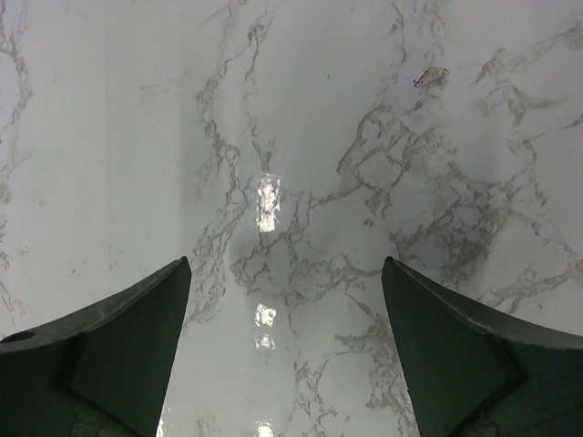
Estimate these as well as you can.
Determine whether the surface at 535,348 or the surface at 571,138 is closer to the camera. The surface at 535,348 sits closer.
Does the gap between the lens and the surface at 201,367 exceed 8.6 centimeters? Reply YES or NO. YES
So how far away from us is the surface at 157,27 in this picture? That's 17.5 centimeters.
